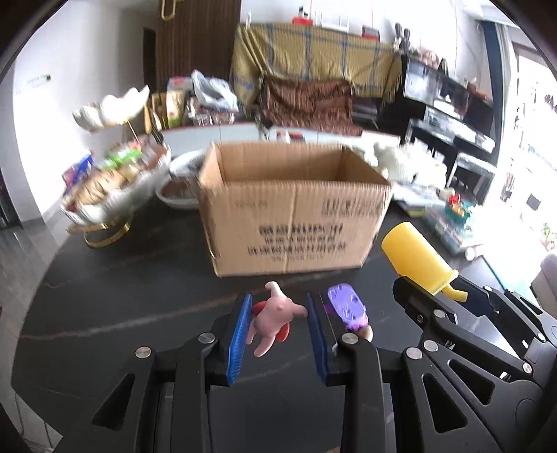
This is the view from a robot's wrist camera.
**In three-dimensional space, how far apart are point (x=229, y=124) and point (x=163, y=366)? Tell me briefly.**
Straight-line distance, point (x=229, y=124) to point (x=163, y=366): 143.5 cm.

**Find out if point (x=321, y=226) is farther than 42 cm from the camera**
No.

**How far into the scene is point (x=229, y=124), counting from the camera? Tell me briefly.**
Point (x=229, y=124) lies at roughly 121.6 cm from the camera.

**Which is further off, point (x=389, y=313) or point (x=120, y=259)? Tell me briefly.**
Seen from the camera, of point (x=389, y=313) and point (x=120, y=259) the further one is point (x=120, y=259).

